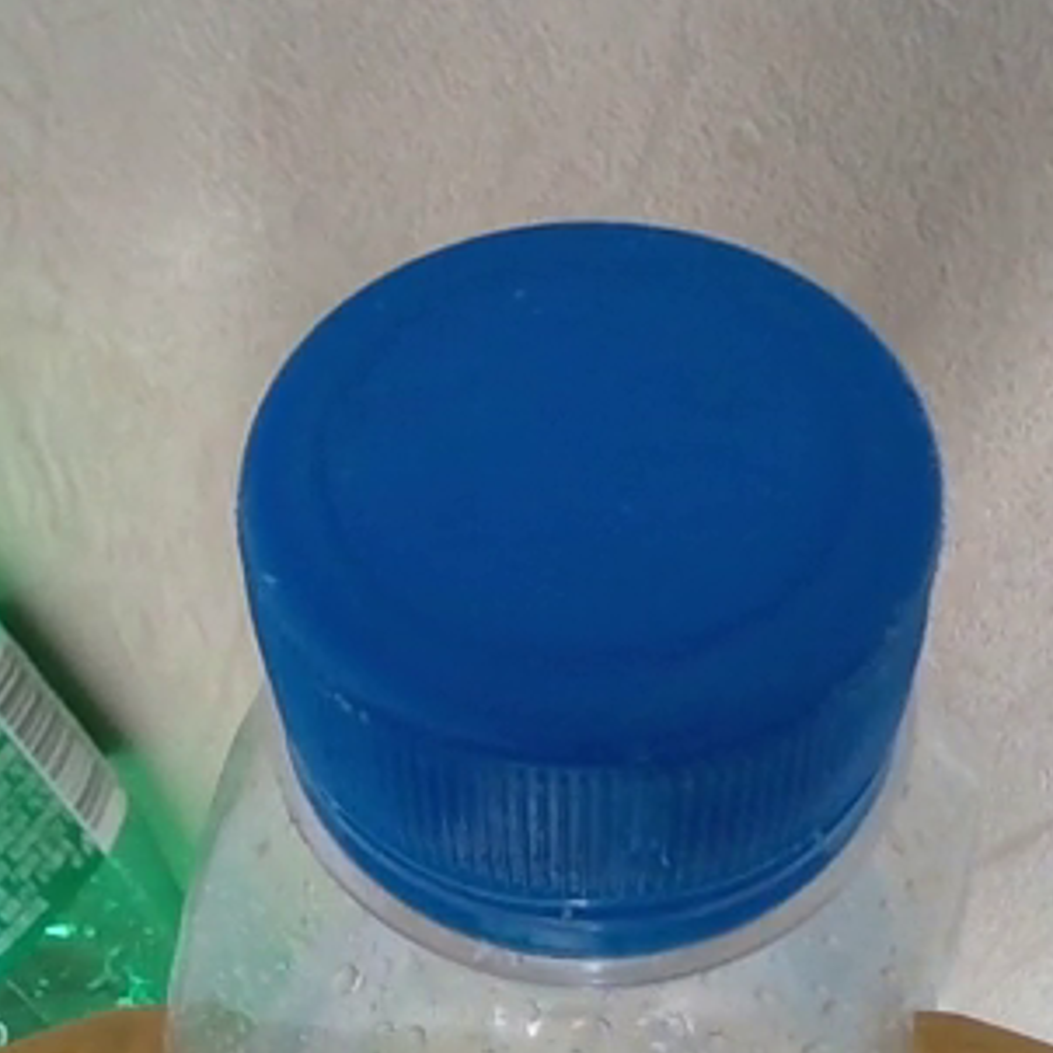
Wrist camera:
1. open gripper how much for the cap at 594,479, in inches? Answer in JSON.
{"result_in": 1.2}
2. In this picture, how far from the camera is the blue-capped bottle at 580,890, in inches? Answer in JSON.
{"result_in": 2.6}
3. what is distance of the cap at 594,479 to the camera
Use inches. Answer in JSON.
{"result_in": 2.5}
